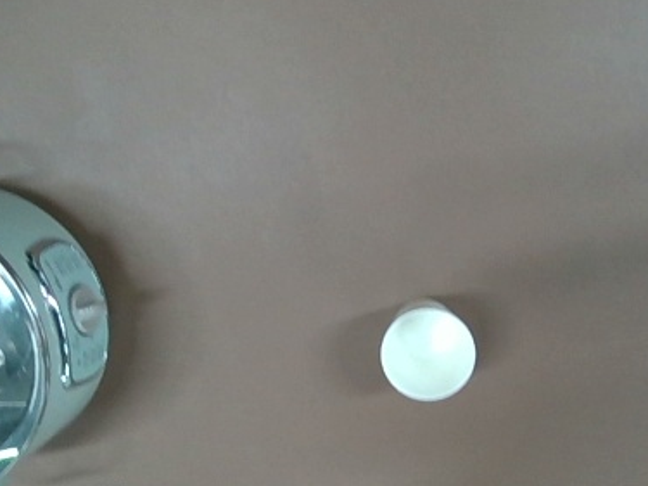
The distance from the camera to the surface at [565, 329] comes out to 61.1 cm.
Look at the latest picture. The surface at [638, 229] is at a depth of 59.3 cm.
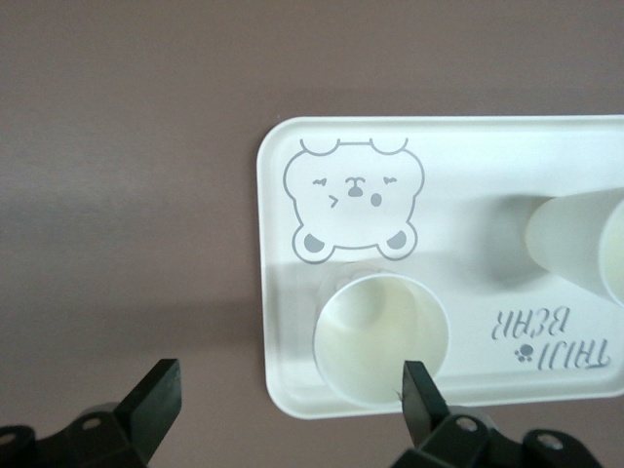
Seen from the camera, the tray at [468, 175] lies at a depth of 28.2 cm.
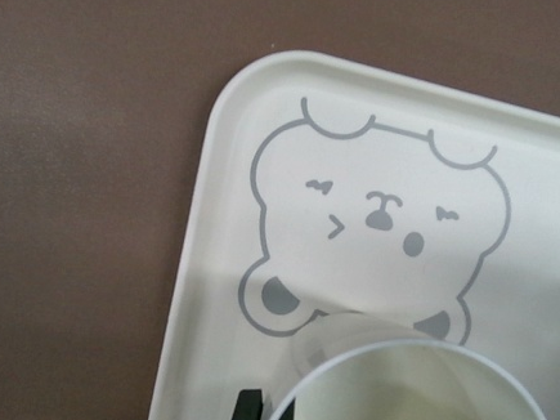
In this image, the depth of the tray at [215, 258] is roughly 18.7 cm.
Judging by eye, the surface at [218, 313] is 18.8 cm from the camera.
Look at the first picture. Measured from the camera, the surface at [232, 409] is 64.7 cm away.
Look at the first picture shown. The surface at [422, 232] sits 61.0 cm from the camera.
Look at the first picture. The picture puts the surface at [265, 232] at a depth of 62.1 cm.
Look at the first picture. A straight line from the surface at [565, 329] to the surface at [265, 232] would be 29.4 cm long.
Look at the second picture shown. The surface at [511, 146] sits 28.1 cm from the camera.
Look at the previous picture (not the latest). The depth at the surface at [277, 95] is 26.6 cm.
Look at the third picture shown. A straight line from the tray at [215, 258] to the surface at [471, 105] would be 11.2 cm long.
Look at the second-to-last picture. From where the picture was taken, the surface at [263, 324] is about 28.5 cm away.
